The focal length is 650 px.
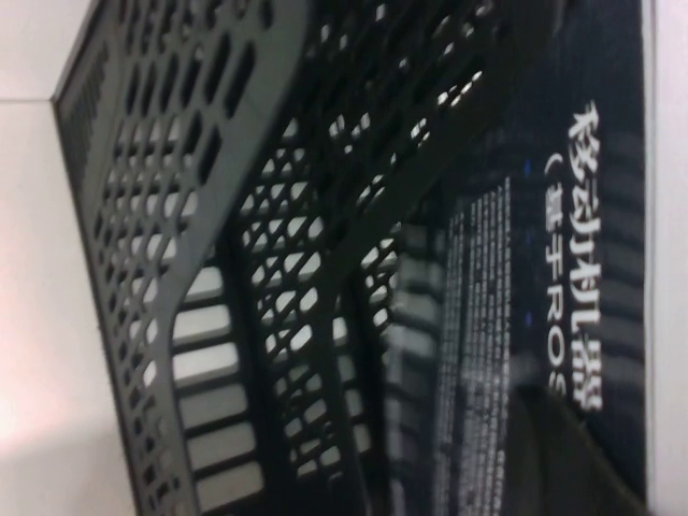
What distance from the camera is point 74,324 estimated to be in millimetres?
386

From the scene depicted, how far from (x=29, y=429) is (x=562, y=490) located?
354 mm

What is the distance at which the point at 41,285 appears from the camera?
38.1 centimetres

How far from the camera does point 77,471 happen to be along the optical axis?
1.203 ft

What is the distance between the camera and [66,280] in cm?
38.9

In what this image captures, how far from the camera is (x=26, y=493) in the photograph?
355mm

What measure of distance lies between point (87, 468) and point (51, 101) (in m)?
0.22

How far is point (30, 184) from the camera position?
15.33 inches

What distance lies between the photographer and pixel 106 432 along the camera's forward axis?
1.244 ft

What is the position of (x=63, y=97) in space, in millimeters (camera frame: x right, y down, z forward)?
(-160, -98, 380)

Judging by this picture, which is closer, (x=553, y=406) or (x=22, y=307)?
(x=553, y=406)

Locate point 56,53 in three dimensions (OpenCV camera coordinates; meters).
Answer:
(-0.155, -0.117, 0.359)

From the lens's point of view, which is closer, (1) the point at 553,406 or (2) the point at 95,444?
(1) the point at 553,406

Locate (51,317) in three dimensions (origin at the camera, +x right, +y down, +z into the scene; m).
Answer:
(-0.168, 0.030, 0.380)

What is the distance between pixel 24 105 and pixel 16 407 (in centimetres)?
17.9

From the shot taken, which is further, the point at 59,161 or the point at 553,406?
the point at 59,161

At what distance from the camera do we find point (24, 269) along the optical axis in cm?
37.8

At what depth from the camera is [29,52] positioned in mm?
353

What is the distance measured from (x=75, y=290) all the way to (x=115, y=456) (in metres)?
0.10

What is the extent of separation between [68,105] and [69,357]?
0.14 metres

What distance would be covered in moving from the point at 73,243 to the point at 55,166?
0.05m
